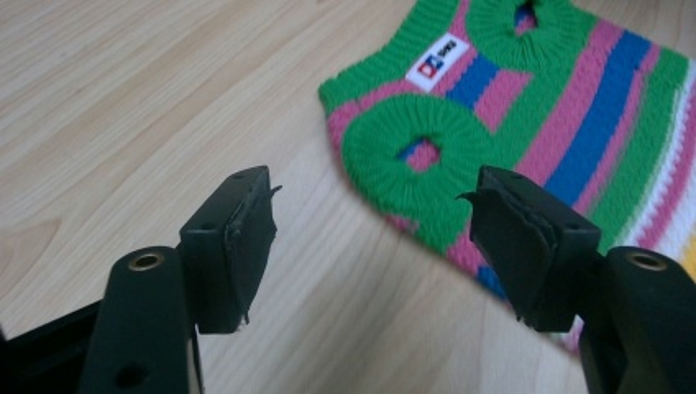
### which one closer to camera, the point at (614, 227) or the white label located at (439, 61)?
the point at (614, 227)

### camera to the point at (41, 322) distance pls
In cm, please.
13.1 centimetres

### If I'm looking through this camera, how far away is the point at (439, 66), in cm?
17.6 centimetres

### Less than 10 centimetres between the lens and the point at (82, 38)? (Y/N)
N

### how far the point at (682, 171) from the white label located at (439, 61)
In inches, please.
4.6 inches

